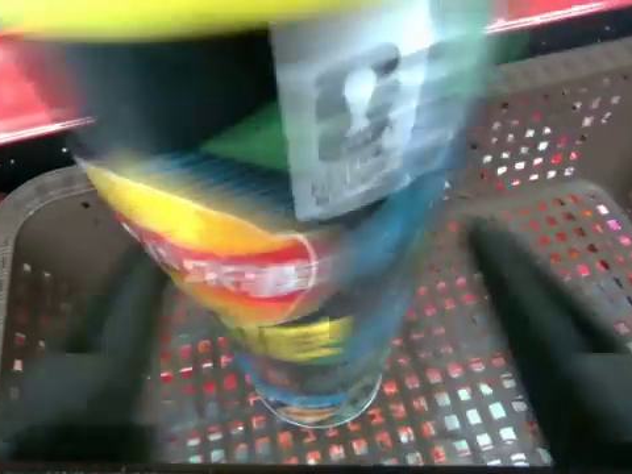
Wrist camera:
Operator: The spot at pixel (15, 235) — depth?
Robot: Depth: 192 mm.
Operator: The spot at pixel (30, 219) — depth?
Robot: Depth: 196 mm.
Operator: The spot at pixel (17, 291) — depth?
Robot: Depth: 188 mm.
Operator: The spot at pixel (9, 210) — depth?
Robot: Depth: 196 mm.
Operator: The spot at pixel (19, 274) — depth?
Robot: Depth: 190 mm.
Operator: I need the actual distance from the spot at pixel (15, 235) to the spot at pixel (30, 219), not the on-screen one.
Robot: Somewhere around 10 mm.
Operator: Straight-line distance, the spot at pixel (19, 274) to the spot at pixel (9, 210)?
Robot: The distance is about 32 mm.
